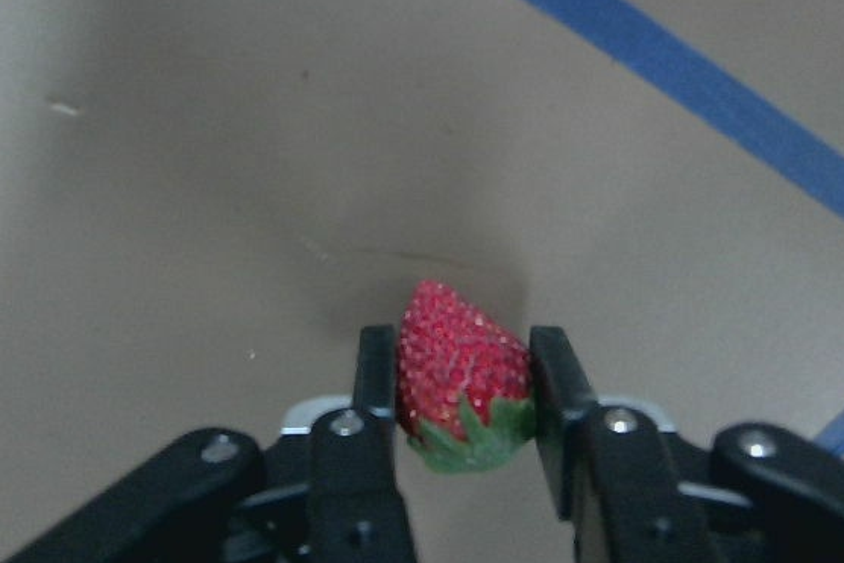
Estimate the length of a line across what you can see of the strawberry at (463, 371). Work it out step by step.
Real size ~ 3.6 cm
Opposite edges: (459, 294), (469, 470)
Size in pixels = sqrt((469 - 459)**2 + (470 - 294)**2) = 176 px
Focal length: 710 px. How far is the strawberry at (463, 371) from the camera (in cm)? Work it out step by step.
Depth = focal length * real size / size in pixels = 710 * 3.6 / 176 = 14.5 cm
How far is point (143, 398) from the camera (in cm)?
16.9
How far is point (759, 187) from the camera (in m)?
0.147
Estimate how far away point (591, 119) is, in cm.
14.3
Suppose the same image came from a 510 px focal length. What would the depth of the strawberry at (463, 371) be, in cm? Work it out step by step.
Depth = focal length * real size / size in pixels = 510 * 3.6 / 176 = 10.4 cm
